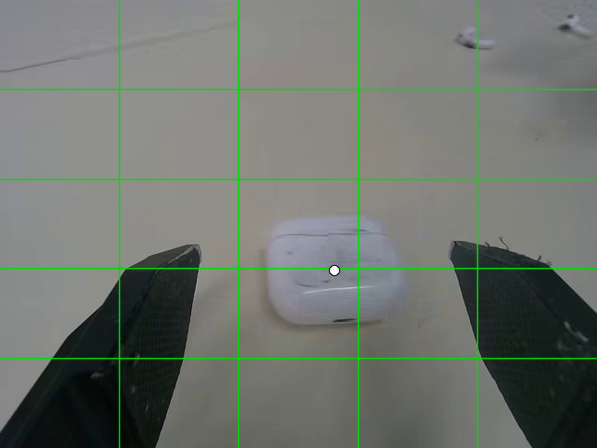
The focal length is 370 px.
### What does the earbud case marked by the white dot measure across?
5.0 cm.

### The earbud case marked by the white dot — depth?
13.2 cm.

